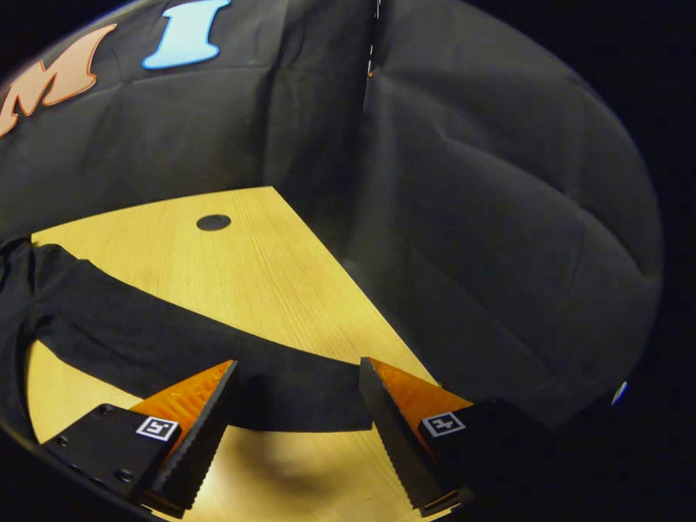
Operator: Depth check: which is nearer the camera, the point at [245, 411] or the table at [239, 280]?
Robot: point at [245, 411]
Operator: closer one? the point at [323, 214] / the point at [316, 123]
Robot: point at [316, 123]
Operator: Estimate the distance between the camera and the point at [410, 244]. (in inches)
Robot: 27.4
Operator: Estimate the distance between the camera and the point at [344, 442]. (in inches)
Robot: 4.8
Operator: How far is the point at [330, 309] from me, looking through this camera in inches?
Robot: 9.0
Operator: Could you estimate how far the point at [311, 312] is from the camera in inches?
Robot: 8.6
